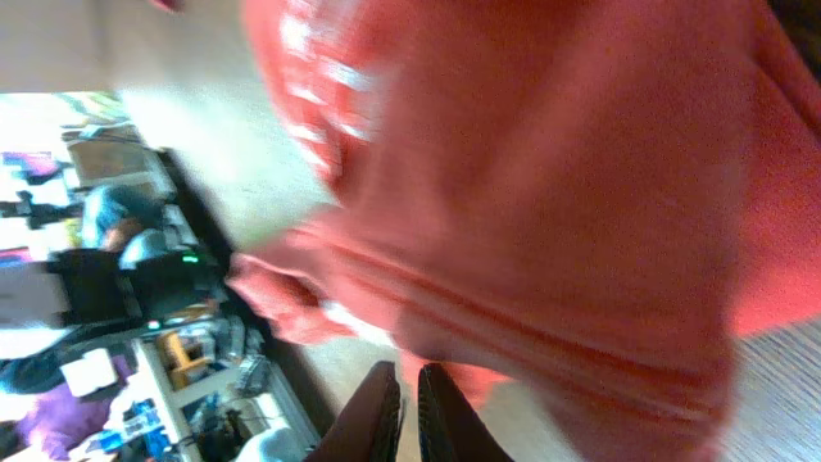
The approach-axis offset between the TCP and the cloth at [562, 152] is 5.1 centimeters.
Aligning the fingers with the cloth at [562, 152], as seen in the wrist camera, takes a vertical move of 4.1 centimeters up.
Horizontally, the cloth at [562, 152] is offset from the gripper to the right.
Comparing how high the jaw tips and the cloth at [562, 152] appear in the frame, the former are lower.
